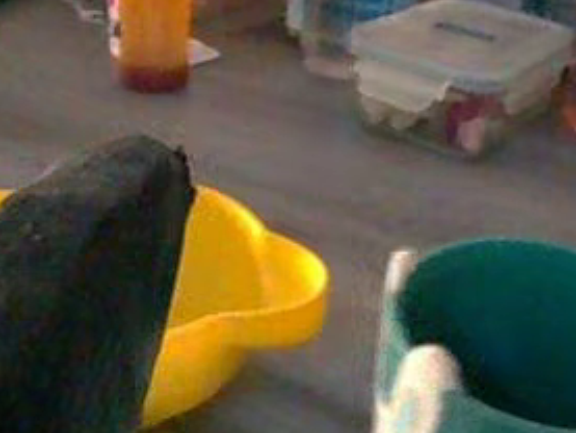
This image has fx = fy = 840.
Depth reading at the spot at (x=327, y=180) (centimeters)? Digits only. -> 45.7
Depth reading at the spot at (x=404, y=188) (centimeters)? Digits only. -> 45.1
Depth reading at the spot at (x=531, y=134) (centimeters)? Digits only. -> 52.1
